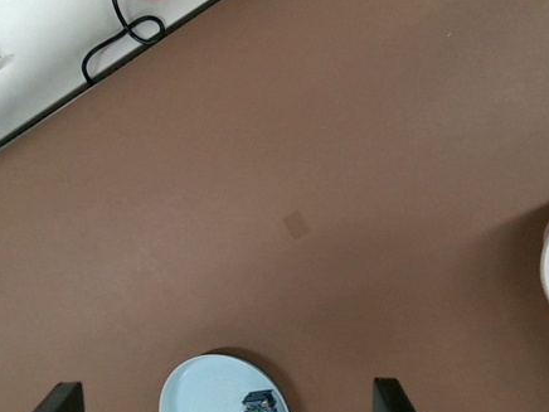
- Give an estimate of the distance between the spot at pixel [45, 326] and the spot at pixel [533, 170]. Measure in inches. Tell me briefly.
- Somewhere around 26.6in.
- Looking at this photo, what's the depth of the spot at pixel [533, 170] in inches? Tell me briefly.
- Looks like 19.6in.
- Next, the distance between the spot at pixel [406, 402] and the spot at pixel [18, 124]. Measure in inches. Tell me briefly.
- Roughly 27.7in.
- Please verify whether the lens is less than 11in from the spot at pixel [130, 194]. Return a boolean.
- False
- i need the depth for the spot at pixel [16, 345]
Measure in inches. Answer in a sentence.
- The depth is 29.0in.
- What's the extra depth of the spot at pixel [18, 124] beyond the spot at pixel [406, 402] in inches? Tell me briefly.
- Looks like 21.7in.
